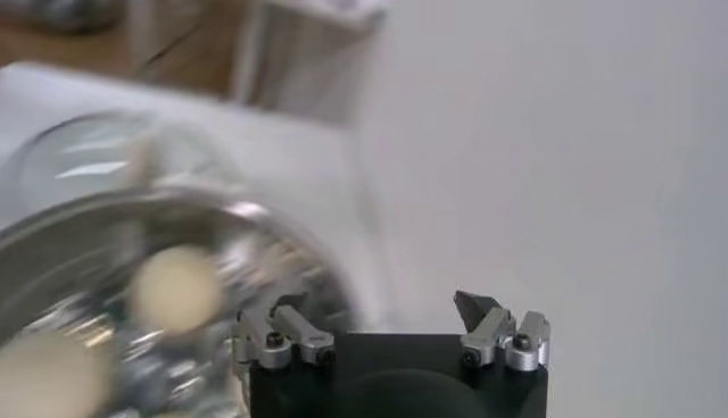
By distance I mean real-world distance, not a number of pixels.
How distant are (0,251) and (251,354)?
0.237 meters

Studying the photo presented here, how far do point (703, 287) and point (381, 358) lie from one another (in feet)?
0.797

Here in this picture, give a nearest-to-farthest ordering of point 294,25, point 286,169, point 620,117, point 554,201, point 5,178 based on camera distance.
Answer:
point 620,117 < point 554,201 < point 5,178 < point 286,169 < point 294,25

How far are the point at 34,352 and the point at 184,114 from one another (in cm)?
52.1

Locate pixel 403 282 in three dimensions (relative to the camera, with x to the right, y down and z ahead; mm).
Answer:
(56, 114, 593)

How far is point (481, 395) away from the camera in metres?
0.129

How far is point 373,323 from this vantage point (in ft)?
1.909

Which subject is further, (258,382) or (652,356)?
(652,356)

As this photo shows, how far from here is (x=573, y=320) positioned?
32.8 cm

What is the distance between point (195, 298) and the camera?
322 millimetres

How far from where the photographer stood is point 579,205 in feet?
1.104

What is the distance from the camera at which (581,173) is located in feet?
1.108

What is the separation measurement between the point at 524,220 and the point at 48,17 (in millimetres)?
1862

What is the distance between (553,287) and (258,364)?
0.989 ft

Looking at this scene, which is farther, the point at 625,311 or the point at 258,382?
the point at 625,311

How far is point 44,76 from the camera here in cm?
61.1

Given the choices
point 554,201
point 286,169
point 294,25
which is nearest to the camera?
point 554,201

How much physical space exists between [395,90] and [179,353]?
1.772 ft

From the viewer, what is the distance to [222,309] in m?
0.348

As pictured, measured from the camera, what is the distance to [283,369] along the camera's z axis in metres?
0.141

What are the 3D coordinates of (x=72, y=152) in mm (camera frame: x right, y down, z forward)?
(-441, -86, 550)

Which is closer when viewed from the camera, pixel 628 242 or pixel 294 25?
pixel 628 242

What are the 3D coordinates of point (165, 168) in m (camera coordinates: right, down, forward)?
(-0.324, -0.067, 0.592)
